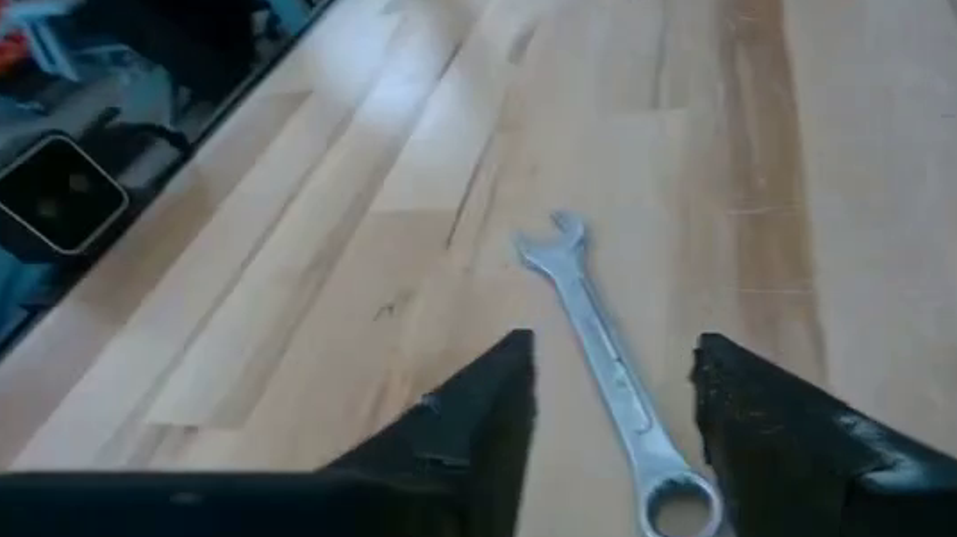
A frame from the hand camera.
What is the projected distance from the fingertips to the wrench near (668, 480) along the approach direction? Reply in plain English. Only counting the approach direction, the wrench near (668, 480) is forward of the fingertip plane by 1.8 cm.
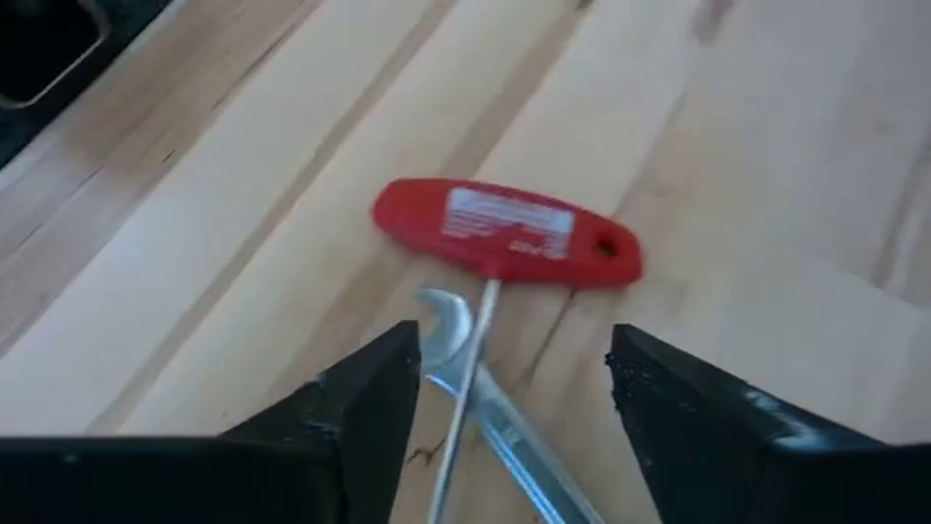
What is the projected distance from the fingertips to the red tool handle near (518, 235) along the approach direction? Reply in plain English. Only counting the approach direction, the red tool handle near (518, 235) is forward of the fingertip plane by 2.9 cm.
